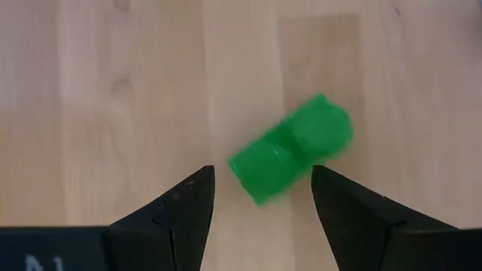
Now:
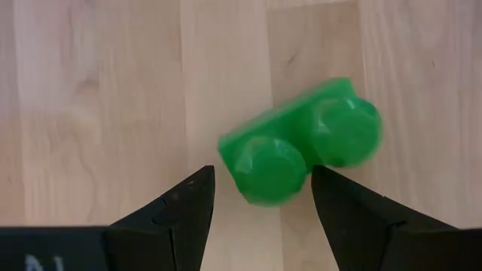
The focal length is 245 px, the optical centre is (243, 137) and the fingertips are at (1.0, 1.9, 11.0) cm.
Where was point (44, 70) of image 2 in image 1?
[84, 71]
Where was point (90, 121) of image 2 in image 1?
[123, 115]
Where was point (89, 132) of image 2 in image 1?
[123, 126]
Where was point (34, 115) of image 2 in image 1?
[76, 111]
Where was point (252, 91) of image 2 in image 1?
[266, 93]
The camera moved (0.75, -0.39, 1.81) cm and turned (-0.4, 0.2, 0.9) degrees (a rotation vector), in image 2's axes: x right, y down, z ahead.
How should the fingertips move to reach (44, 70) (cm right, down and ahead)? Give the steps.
Match in image 1: (84, 71)
Lens distortion: small
With the camera's turn undone = (84, 71) rotated by (0.4, -0.2, -0.9) degrees = (81, 72)
Parallax in x = 81 − 44 = 37 px
Pixels from centre = 81 − 243 = -162 px
Depth = (focal length × move right − pixels from centre × move ahead) ÷ parallax = (245 × 0.75 − (-162) × 1.81) ÷ 37 = (183.75 − (-293.22)) ÷ 37 = 476.97 ÷ 37 = 12.9 cm
Right of the camera = (x − centre x) × depth ÷ focal length = (44 − 243) × 12.9 ÷ 245 = -10.5 cm
Down from the camera = (y − centre y) × depth ÷ focal length = (70 − 137) × 12.9 ÷ 245 = -3.5 cm
Offset = (right, down, depth) − fingertips = (-10.5, -3.5, 12.9) − (1.0, 1.9, 11.0) = (-11.5, -5.4, 1.9) cm
Between the fingers? no
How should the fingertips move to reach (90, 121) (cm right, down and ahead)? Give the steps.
Match in image 1: (123, 115)
Lens distortion: small
With the camera's turn undone = (123, 115) rotated by (0.4, -0.2, -0.9) degrees = (122, 115)
Parallax in x = 122 − 90 = 32 px
Pixels from centre = 122 − 243 = -121 px
Depth = (focal length × move right − pixels from centre × move ahead) ÷ parallax = (245 × 0.75 − (-121) × 1.81) ÷ 32 = (183.75 − (-219.01)) ÷ 32 = 402.76 ÷ 32 = 12.6 cm
Right of the camera = (x − centre x) × depth ÷ focal length = (90 − 243) × 12.6 ÷ 245 = -7.9 cm
Down from the camera = (y − centre y) × depth ÷ focal length = (121 − 137) × 12.6 ÷ 245 = -0.8 cm
Offset = (right, down, depth) − fingertips = (-7.9, -0.8, 12.6) − (1.0, 1.9, 11.0) = (-8.9, -2.7, 1.6) cm
Between the fingers? no
